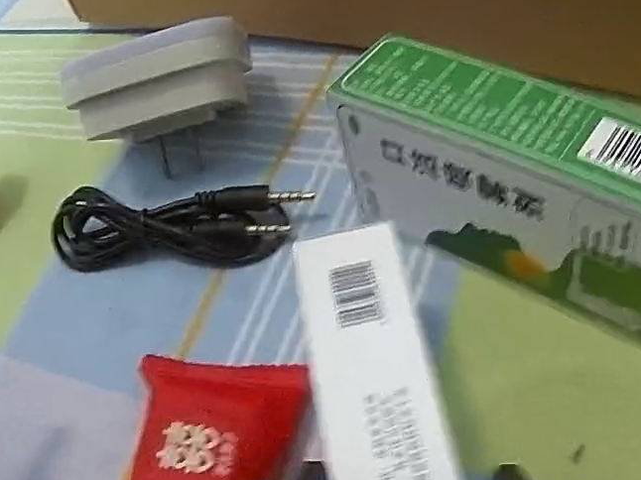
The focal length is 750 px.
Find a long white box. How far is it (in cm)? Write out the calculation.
Position in the image: (380, 391)
Endpoints: (329, 475), (454, 451)
Size in the image = sqrt((454 - 329)^2 + (475 - 451)^2) = 127 px
Actual size: about 2.3 cm
Distance from the camera = focal length * actual size / size in the image = 750 * 2.3 / 127 = 13.6 cm
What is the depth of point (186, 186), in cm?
25.9
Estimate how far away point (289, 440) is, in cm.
17.1
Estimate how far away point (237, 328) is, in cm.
22.2
